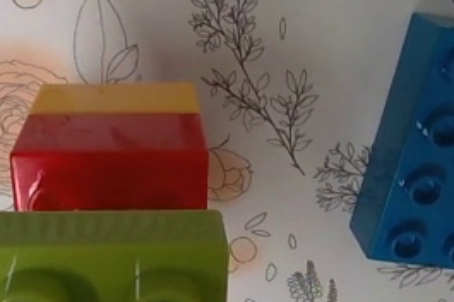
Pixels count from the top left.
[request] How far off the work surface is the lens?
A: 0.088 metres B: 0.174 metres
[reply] B: 0.174 metres
